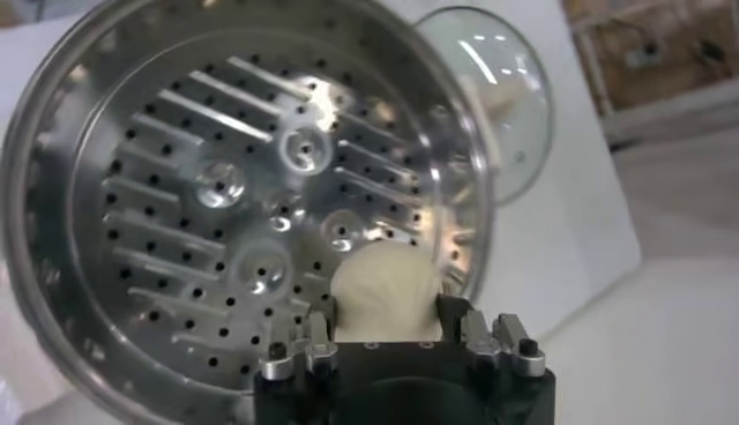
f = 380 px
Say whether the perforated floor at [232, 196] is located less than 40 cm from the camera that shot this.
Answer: yes
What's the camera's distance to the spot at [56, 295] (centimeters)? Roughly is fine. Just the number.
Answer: 21
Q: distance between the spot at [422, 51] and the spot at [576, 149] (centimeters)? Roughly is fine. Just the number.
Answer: 46
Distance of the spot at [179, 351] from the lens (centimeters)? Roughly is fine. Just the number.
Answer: 27
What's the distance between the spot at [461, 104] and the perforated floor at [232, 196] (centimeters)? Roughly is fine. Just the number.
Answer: 19
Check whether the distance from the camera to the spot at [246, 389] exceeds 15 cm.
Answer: yes
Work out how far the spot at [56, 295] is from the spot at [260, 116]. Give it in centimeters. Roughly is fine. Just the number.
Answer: 18
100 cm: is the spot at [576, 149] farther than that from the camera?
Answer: no
